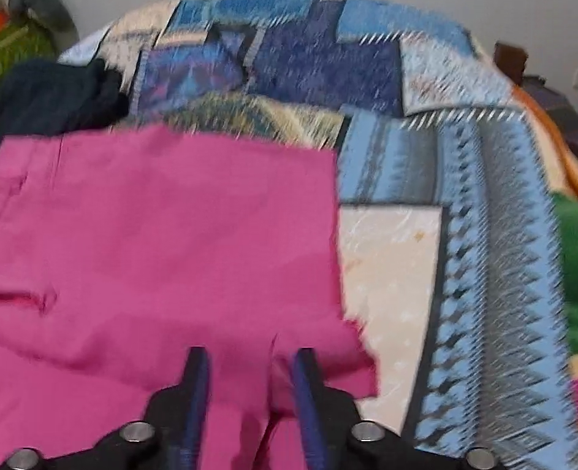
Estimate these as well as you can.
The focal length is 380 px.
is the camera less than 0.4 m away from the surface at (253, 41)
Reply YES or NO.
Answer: NO
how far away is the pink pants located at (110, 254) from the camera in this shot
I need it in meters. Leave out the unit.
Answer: 0.235
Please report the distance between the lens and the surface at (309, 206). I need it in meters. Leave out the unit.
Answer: 0.277
